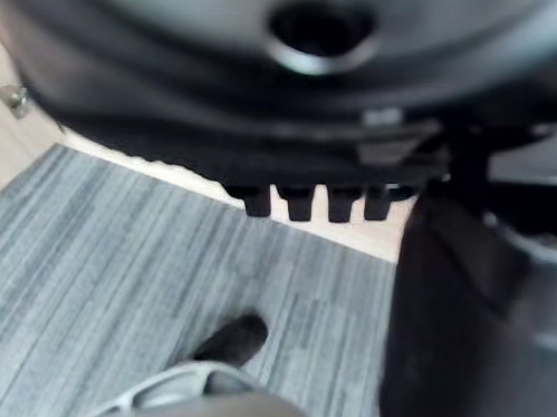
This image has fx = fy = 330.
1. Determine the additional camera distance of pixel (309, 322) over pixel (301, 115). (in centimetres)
50.4
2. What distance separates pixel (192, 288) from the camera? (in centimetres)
55.1
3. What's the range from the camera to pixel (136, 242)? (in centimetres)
56.7
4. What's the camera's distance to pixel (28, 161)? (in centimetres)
57.9
